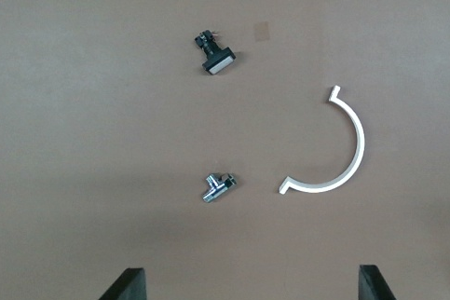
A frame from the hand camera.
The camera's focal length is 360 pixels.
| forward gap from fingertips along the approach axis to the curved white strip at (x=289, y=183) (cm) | 41.8 |
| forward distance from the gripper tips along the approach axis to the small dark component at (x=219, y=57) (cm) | 41.1 |
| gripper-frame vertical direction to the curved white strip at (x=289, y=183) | down |
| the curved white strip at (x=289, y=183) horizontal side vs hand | right |
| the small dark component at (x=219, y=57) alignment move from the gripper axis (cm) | 8.0 left, 15.2 up |
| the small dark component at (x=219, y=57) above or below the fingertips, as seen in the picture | above |
